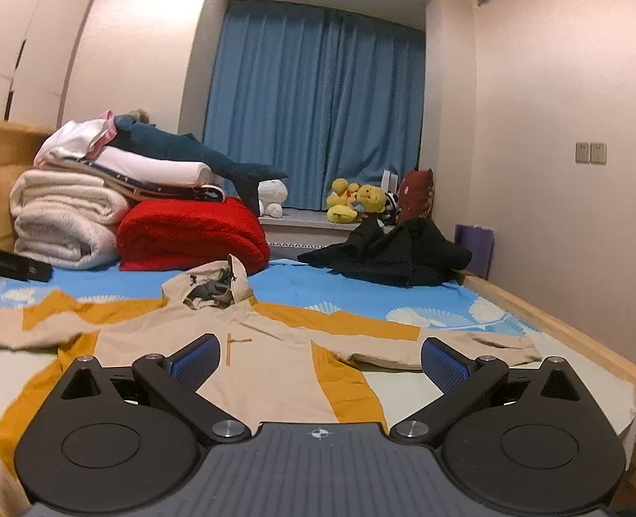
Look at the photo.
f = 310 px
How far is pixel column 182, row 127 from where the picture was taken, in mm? 1444mm
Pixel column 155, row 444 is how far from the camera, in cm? 4.6cm
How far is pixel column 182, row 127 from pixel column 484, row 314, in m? 1.626m
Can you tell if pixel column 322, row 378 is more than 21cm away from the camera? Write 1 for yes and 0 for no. 1
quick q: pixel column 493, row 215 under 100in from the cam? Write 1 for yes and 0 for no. 1
